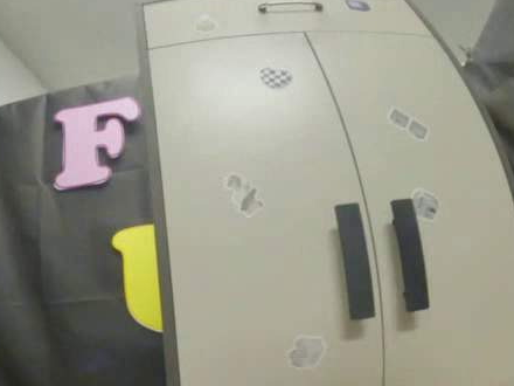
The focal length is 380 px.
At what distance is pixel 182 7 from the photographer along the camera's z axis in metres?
0.623

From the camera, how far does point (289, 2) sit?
0.614m

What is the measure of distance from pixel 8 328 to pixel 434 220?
1.095 meters

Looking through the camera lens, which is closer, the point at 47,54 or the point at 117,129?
the point at 117,129

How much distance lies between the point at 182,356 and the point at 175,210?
0.702 ft

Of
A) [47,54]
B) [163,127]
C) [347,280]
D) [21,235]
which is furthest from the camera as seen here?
[47,54]

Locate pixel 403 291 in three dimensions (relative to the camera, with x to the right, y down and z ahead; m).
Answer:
(0.196, 0.132, 0.444)

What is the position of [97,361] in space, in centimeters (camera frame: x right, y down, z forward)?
(-43.9, 54.9, 89.3)

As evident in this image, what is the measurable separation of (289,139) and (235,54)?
0.634ft

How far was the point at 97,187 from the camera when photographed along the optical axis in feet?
3.507

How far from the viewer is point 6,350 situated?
809 millimetres

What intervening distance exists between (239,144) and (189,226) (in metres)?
0.145

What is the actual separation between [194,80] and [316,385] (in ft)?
1.687

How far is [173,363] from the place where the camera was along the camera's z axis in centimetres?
41.6

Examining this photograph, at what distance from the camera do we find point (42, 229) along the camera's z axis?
98.3 centimetres

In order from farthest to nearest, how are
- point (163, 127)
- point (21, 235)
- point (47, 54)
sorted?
point (47, 54) > point (21, 235) > point (163, 127)

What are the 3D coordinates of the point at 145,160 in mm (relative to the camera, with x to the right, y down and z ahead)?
(-346, -121, 1143)

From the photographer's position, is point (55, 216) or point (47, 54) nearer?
point (55, 216)

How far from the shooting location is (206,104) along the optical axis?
53.7 centimetres

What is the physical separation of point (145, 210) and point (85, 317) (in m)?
0.407

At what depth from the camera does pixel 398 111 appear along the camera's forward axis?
0.539 metres

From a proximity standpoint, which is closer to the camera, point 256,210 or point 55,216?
point 256,210

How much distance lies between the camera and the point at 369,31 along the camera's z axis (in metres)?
0.601
